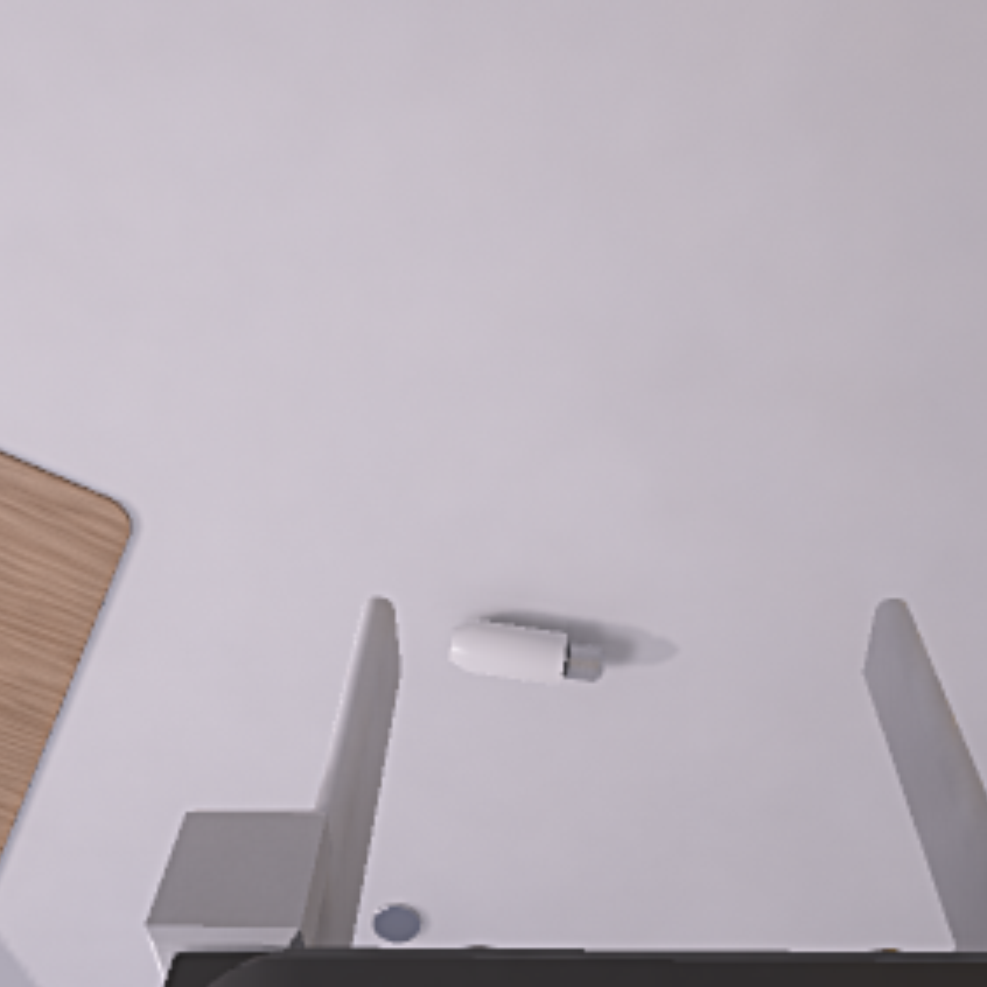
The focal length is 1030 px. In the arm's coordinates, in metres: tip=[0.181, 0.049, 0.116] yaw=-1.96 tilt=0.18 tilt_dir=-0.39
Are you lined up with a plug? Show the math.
Plug: at (523, 652)
Where the gripper would land: (592, 293)
Error right in the picture ≈ -0.022 m
Error up in the picture ≈ -0.119 m
Picture right, in the arm's axes = (cos(yaw), sin(yaw)) = (cos(-1.96), sin(-1.96)) = (-0.379, -0.925)
Picture up, in the arm's axes = (-sin(yaw), cos(yaw)) = (0.925, -0.379)
Move = error right · picture right + error up · picture up = -0.022 · (-0.379, -0.925) + (-0.119) · (0.925, -0.379) = (-0.102, 0.065) m
New position = tip + move = (0.181, 0.049) + (-0.102, 0.065) = (0.079, 0.114) m
Length of the move = √((-0.102)² + 0.065²) = 0.121 m
Lined up (within 0.02 m)? 0.121 ≥ 0.02, so no
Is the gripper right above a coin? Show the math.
Coin: at (397, 922)
Where the gripper would land: (592, 293)
Error right in the picture ≈ -0.073 m
Error up in the picture ≈ -0.254 m
Picture right, in the arm's axes = (cos(yaw), sin(yaw)) = (cos(-1.96), sin(-1.96)) = (-0.379, -0.925)
Picture up, in the arm's axes = (-sin(yaw), cos(yaw)) = (0.925, -0.379)
Move = error right · picture right + error up · picture up = -0.073 · (-0.379, -0.925) + (-0.254) · (0.925, -0.379) = (-0.207, 0.164) m
New position = tip + move = (0.181, 0.049) + (-0.207, 0.164) = (-0.026, 0.213) m
Length of the move = √((-0.207)² + 0.164²) = 0.264 m
Lined up (within 0.02 m)? 0.264 ≥ 0.02, so no
